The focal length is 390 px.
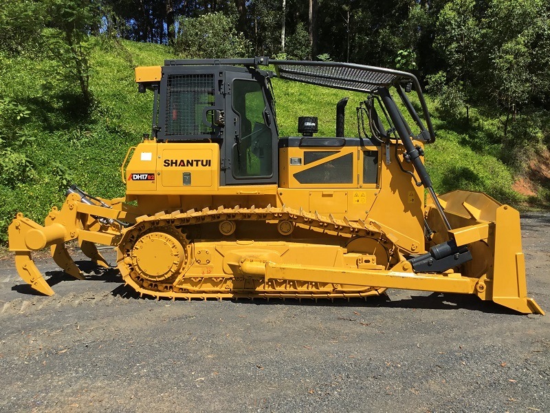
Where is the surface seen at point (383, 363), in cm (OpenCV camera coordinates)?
(99, 142, 353)

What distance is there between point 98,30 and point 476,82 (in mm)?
16796

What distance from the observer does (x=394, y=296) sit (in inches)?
208

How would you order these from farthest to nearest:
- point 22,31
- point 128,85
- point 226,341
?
point 128,85, point 22,31, point 226,341

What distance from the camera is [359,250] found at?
501 cm

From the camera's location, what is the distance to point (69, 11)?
10.1 metres

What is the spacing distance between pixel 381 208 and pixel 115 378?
3.65 metres

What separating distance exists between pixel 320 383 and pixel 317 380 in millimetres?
51

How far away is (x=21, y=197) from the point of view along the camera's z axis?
8.51 meters

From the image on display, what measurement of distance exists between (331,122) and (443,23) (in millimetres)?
8324

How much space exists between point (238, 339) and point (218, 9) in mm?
30525

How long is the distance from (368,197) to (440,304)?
5.42ft

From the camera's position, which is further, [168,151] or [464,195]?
[464,195]

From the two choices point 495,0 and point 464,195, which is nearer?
point 464,195

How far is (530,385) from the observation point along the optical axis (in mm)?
3234

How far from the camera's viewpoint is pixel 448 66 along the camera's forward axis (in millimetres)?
21609

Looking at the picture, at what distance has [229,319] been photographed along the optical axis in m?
4.39

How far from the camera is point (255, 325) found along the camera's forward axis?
13.9ft

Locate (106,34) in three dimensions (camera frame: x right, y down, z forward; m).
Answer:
(-7.49, -7.64, 17.27)

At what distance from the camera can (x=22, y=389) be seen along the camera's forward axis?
10.2 ft

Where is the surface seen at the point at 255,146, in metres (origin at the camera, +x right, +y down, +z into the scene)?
(-0.25, -0.76, 4.94)

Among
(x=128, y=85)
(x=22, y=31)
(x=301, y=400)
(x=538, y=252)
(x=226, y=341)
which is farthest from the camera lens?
(x=128, y=85)

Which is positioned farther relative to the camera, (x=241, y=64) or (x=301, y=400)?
(x=241, y=64)
